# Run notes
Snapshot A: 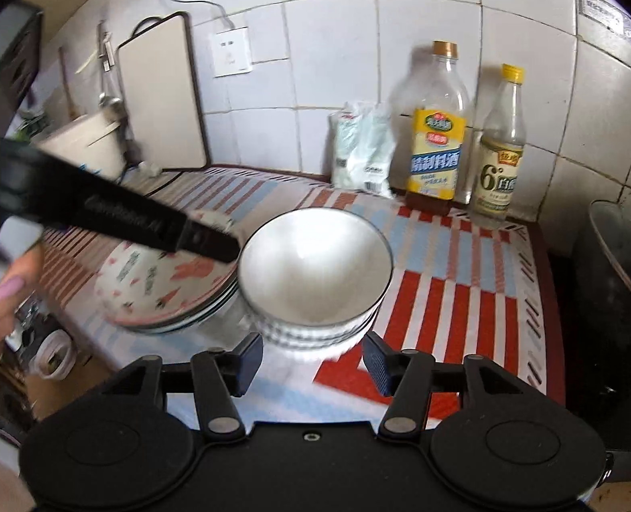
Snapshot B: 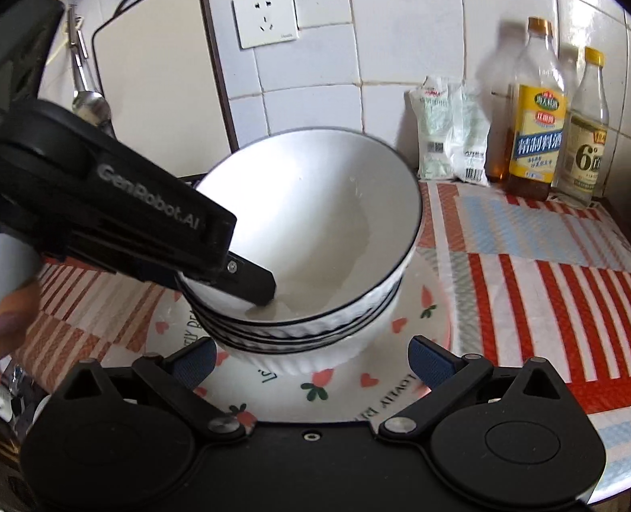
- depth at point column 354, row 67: 35.8 cm
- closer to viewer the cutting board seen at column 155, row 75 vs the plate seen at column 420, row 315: The plate
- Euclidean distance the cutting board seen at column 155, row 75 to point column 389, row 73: 36.5 cm
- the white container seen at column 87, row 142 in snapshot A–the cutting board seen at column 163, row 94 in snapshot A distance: 23.9 cm
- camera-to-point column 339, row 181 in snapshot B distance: 14.5 cm
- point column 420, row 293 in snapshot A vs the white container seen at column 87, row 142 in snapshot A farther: The white container seen at column 87, row 142 in snapshot A
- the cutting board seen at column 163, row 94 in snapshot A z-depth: 52.6 cm
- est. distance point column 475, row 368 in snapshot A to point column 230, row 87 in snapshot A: 60.0 cm
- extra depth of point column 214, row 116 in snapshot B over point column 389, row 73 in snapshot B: 5.4 cm
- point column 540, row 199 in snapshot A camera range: 39.3 cm
